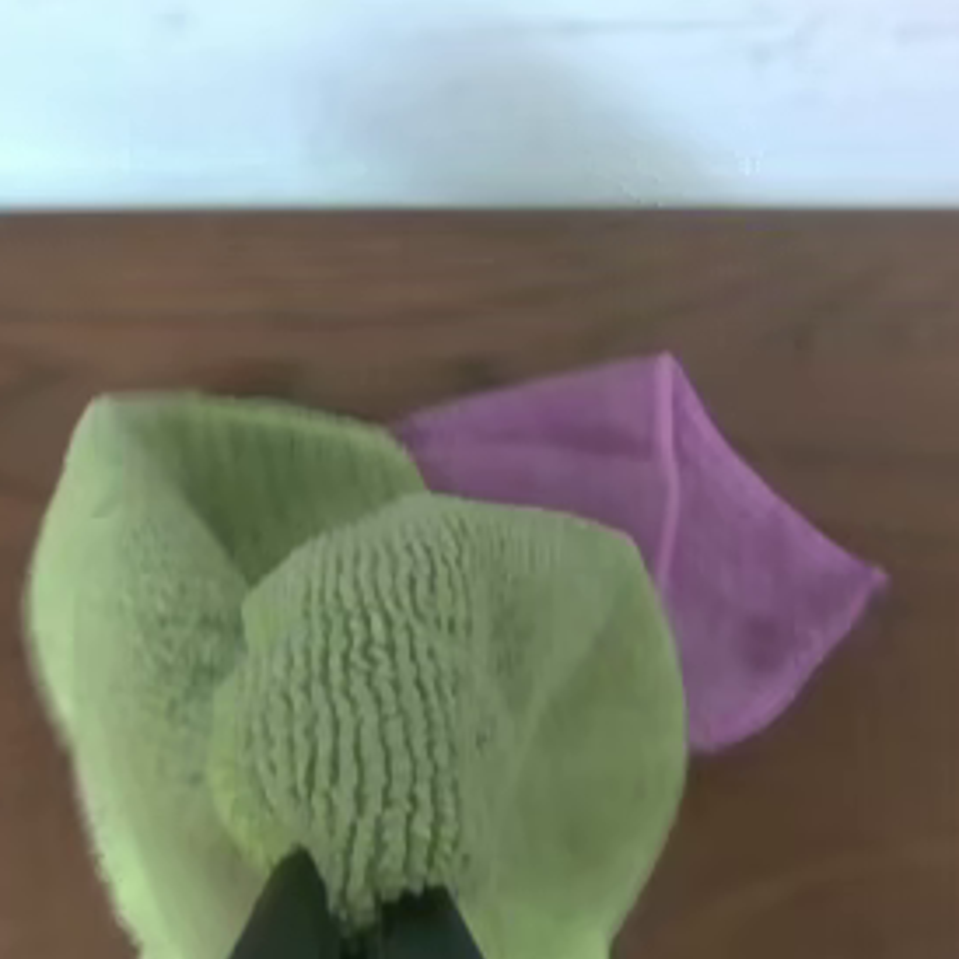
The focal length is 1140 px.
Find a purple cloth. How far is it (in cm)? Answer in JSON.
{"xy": [593, 442], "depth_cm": 32.0}
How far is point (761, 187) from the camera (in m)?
0.425
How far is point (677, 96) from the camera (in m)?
0.394
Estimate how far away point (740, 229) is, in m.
0.406
